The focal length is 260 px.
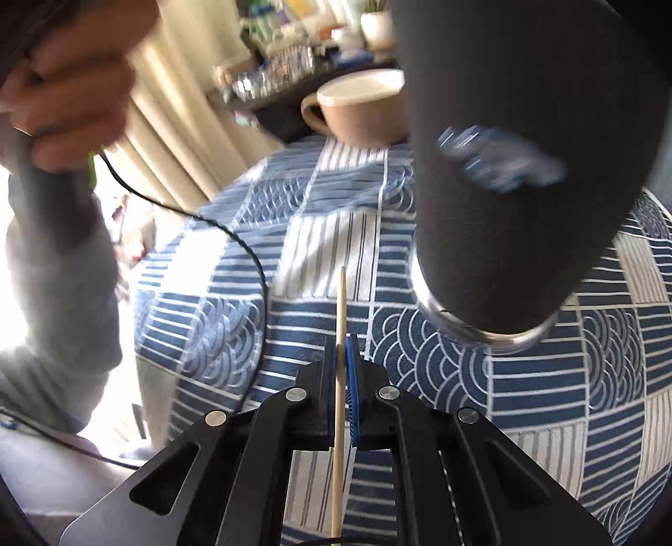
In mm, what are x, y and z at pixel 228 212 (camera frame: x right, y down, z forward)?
(-114, -72, 254)

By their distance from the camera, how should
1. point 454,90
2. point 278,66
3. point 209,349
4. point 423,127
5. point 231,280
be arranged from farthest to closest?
point 278,66 → point 231,280 → point 209,349 → point 423,127 → point 454,90

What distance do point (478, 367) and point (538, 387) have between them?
0.04m

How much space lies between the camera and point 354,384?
0.09 meters

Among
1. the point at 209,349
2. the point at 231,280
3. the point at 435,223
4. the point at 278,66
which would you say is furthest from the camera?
the point at 278,66

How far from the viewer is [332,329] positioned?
15.5 centimetres

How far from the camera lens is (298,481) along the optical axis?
0.365 ft

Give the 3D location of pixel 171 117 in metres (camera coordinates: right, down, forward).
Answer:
(-0.501, -0.495, 0.555)

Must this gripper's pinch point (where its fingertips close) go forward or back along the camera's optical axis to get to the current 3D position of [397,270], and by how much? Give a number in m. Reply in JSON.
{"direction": "forward", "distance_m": 0.036}

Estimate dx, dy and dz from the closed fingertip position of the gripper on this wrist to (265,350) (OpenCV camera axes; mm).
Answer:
(-46, 10, 31)

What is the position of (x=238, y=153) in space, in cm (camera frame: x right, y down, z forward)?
(-34.4, -45.0, 80.2)

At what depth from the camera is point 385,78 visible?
21.8cm

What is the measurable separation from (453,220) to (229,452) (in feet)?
0.34

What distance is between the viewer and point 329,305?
16.4cm

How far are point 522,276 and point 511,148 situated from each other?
49 mm

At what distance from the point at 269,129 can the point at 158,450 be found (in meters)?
0.35

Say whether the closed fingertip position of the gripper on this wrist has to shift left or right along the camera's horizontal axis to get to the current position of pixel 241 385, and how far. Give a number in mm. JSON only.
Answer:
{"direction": "left", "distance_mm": 62}

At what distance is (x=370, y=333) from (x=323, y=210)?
111 millimetres

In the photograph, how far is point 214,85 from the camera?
1.923 feet

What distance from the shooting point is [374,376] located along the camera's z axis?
0.300 ft

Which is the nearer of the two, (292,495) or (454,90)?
(454,90)

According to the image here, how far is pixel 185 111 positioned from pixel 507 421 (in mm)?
949

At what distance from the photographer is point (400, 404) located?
0.07m

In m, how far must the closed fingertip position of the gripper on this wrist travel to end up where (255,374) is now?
0.06

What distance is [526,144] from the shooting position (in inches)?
1.54

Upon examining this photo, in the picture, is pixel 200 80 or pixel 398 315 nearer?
pixel 398 315
